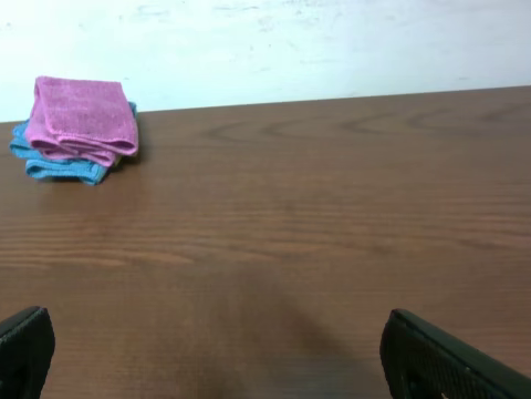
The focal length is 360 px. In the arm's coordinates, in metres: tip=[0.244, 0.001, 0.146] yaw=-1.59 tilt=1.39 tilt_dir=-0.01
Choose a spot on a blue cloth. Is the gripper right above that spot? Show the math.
Blue cloth: pixel (42, 167)
Going straight down, the gripper lands: below the picture
Offset right in the picture: about -0.218 m
Offset up in the picture: about 0.316 m
Picture right, in the arm's axes = (cos(yaw), sin(yaw)) = (cos(-1.59), sin(-1.59)) = (-0.019, -1.000)
Picture up, in the arm's axes = (-sin(yaw), cos(yaw)) = (1.000, -0.019)
Move = offset right * picture right + offset up * picture up = -0.218 * (-0.019, -1.000) + 0.316 * (1.000, -0.019) = (0.320, 0.212) m
Target = tip + move = (0.244, 0.001) + (0.320, 0.212) = (0.564, 0.213) m
Distance to move = sqrt(0.320^2 + 0.212^2) = 0.384 m
Lined up (within 0.02 m)? 0.384 >= 0.02, so no
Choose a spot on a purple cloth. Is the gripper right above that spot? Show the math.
Purple cloth: pixel (82, 126)
Going straight down, the gripper lands: below the picture
Offset right in the picture: about -0.159 m
Offset up in the picture: about 0.330 m
Picture right, in the arm's axes = (cos(yaw), sin(yaw)) = (cos(-1.59), sin(-1.59)) = (-0.019, -1.000)
Picture up, in the arm's axes = (-sin(yaw), cos(yaw)) = (1.000, -0.019)
Move = offset right * picture right + offset up * picture up = -0.159 * (-0.019, -1.000) + 0.330 * (1.000, -0.019) = (0.333, 0.153) m
Target = tip + move = (0.244, 0.001) + (0.333, 0.153) = (0.577, 0.154) m
Distance to move = sqrt(0.333^2 + 0.153^2) = 0.366 m
Lined up (within 0.02 m)? 0.366 >= 0.02, so no
